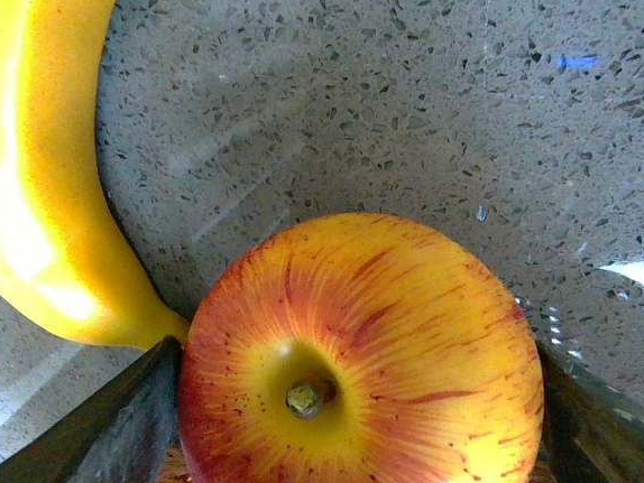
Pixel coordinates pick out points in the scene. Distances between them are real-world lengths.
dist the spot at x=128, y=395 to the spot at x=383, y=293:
0.05 m
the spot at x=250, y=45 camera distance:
0.11 m
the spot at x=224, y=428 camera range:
0.08 m
